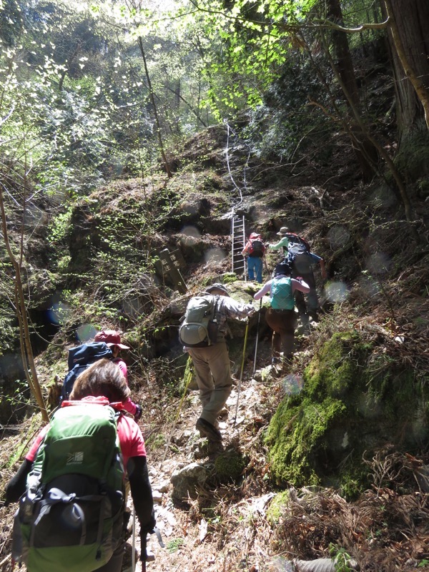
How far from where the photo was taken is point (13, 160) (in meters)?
7.00

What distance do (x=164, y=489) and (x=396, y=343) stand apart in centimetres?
365

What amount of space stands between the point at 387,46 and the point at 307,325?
746 cm

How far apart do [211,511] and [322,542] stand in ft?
5.36

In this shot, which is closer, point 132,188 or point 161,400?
point 161,400

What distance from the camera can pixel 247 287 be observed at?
8.30 m

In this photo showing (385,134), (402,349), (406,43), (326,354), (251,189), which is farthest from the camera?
(251,189)

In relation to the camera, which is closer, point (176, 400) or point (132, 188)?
point (176, 400)

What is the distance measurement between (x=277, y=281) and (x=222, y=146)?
13.2 meters

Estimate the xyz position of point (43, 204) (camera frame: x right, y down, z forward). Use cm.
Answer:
(-728, -350, 1484)

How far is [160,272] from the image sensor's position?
1143 centimetres

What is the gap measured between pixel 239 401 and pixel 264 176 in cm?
1025

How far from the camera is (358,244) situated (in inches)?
302

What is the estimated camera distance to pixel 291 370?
4898mm

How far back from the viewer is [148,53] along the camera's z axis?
27.6 m

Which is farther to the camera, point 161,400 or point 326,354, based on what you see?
point 161,400

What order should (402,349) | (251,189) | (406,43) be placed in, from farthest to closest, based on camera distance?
(251,189), (406,43), (402,349)

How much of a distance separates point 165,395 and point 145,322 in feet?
7.70

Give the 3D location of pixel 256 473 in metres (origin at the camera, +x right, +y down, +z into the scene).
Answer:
(0.49, 2.20, 4.07)

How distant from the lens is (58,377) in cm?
868

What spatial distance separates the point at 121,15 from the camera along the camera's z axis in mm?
6449

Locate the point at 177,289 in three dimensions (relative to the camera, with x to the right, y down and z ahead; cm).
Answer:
(-110, 10, 1034)

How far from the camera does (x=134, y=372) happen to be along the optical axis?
348 inches
